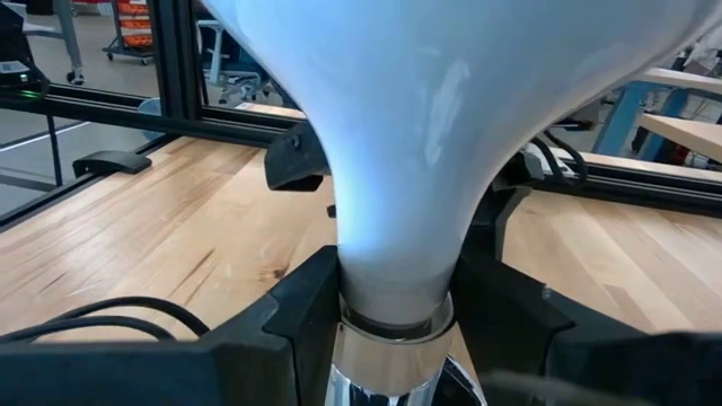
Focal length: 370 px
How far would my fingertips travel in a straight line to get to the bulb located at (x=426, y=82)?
~63 mm

